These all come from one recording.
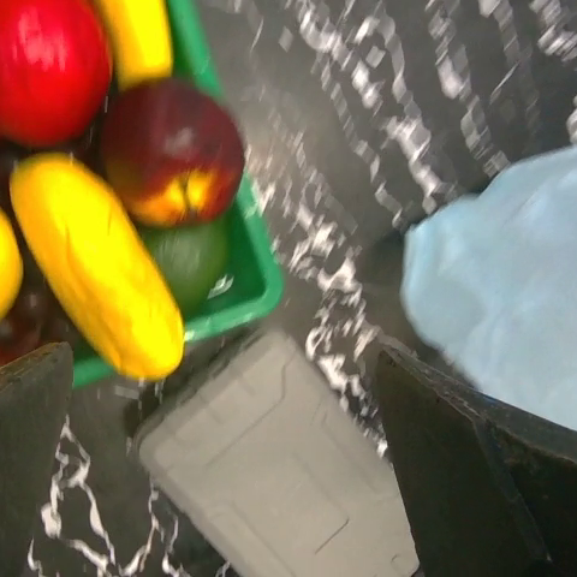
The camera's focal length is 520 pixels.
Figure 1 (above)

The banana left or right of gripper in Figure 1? left
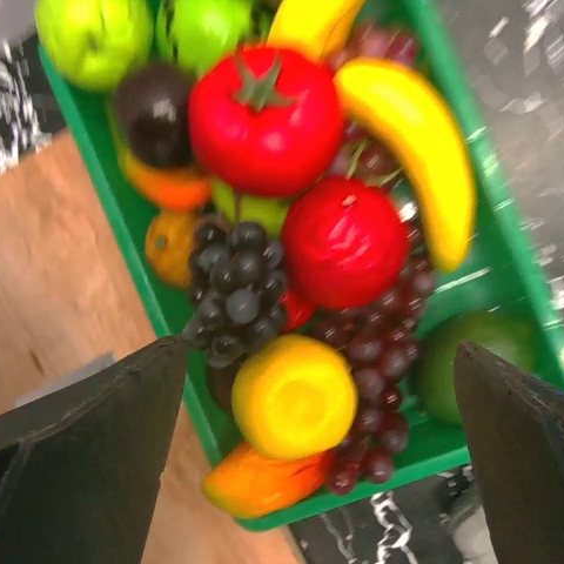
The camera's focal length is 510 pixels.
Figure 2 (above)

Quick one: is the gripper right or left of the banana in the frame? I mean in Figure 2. left
